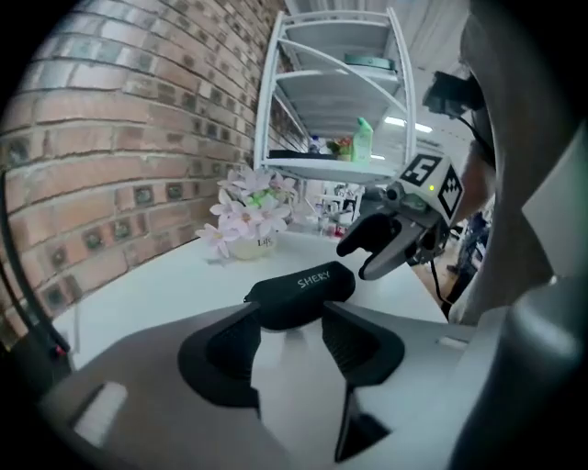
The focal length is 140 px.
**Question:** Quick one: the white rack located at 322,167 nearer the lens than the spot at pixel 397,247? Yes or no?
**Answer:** No.

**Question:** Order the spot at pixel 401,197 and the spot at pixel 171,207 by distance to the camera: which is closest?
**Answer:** Closer: the spot at pixel 401,197

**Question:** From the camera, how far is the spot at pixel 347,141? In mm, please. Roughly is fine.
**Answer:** Estimated at 610 mm.

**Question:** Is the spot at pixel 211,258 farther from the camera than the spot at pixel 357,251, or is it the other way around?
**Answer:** The farther one is the spot at pixel 357,251.

